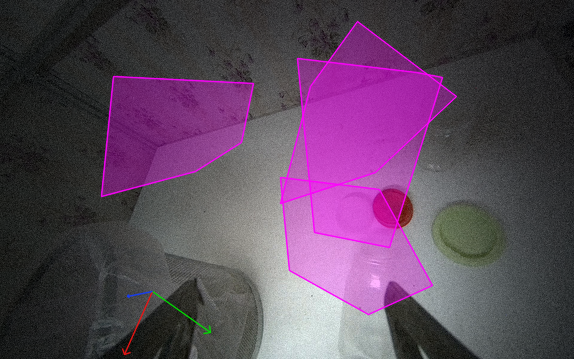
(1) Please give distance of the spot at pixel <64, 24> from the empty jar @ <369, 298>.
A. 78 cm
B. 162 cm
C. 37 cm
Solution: A.
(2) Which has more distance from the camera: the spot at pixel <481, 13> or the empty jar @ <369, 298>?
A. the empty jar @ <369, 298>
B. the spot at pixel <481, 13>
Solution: B.
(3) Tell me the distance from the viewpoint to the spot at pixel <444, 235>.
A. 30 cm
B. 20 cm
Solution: A.
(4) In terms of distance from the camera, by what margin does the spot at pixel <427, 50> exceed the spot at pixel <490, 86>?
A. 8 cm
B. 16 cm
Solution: A.
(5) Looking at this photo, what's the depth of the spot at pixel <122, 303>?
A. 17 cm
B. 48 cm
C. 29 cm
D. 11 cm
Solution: A.
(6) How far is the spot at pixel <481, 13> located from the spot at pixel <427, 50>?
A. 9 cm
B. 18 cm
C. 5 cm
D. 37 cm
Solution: A.
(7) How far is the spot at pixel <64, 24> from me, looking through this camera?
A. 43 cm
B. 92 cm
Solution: A.
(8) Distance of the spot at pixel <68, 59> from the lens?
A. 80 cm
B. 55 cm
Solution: B.
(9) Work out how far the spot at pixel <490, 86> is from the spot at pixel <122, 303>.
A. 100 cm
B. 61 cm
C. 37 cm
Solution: B.
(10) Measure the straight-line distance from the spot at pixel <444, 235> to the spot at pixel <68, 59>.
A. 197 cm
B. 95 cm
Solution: B.
